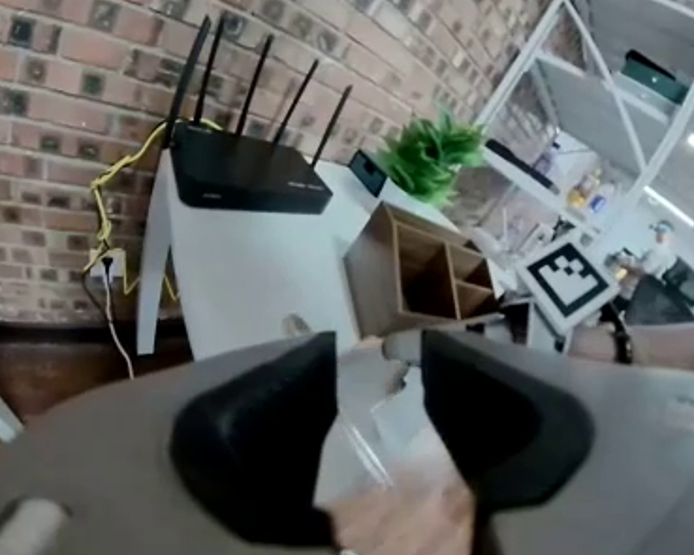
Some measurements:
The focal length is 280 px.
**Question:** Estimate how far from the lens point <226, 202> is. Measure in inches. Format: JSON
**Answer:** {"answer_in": 13.9}

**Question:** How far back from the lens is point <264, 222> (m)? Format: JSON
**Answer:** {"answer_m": 0.392}

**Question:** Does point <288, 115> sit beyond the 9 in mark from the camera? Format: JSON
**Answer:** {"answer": true}

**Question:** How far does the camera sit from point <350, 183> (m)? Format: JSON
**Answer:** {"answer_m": 0.669}

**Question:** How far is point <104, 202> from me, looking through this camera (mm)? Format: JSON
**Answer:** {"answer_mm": 486}

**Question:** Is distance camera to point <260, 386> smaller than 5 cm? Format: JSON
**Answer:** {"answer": false}

